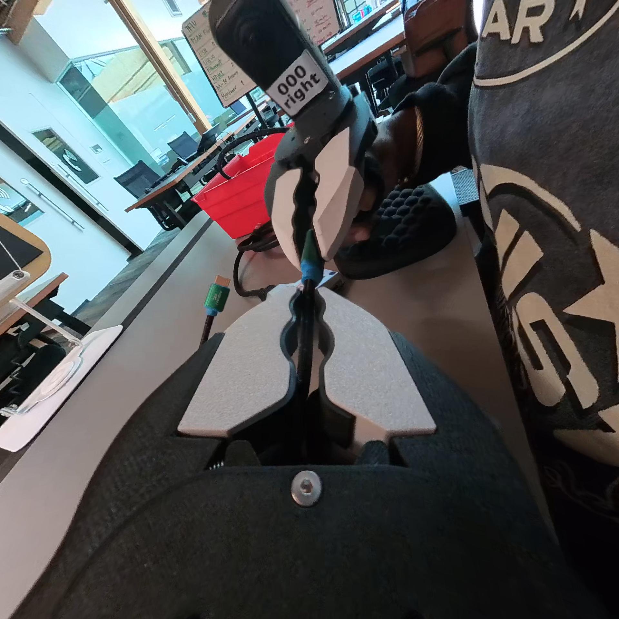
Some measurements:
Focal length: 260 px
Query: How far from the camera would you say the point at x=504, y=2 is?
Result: 12.3 cm.
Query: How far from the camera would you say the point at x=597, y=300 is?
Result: 9.7 cm.
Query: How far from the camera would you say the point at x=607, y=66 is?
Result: 8.4 cm.
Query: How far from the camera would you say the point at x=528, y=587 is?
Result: 3.8 cm.
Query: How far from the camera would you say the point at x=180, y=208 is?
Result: 282.1 cm.
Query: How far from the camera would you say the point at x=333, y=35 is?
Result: 114.1 cm.
